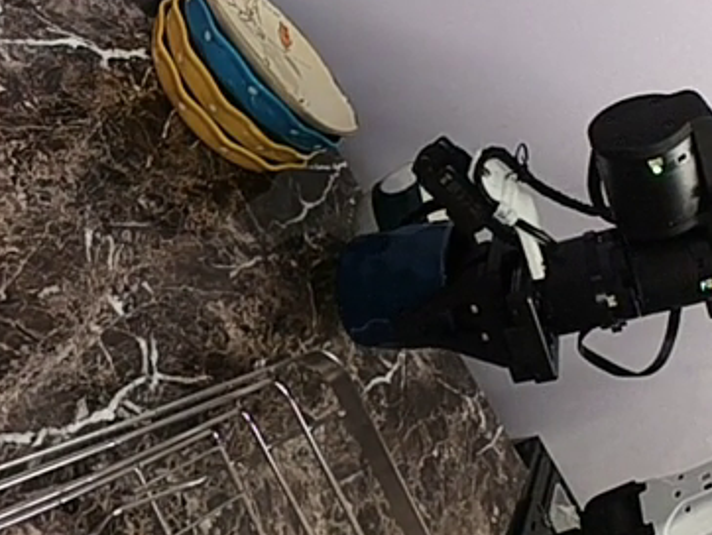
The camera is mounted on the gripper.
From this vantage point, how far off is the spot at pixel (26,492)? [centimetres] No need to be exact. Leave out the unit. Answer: 28
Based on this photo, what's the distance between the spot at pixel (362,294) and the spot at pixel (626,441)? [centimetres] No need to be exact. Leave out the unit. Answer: 49
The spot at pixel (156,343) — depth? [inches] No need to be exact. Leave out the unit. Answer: 16
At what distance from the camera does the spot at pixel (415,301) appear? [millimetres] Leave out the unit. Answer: 437
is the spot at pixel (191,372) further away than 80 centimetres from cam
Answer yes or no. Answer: No
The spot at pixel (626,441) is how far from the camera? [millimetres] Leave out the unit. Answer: 770
